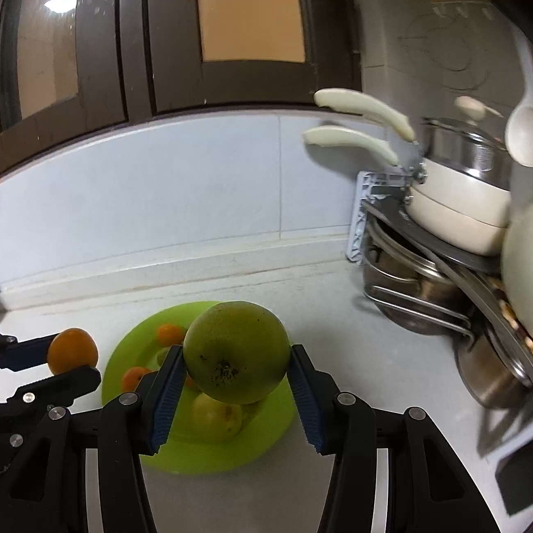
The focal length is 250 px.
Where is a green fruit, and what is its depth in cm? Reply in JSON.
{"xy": [236, 347], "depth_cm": 9.9}
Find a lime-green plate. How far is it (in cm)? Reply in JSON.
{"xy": [268, 419], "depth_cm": 21.1}
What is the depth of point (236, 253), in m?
0.394
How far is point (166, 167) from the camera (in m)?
0.309
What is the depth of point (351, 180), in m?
0.355
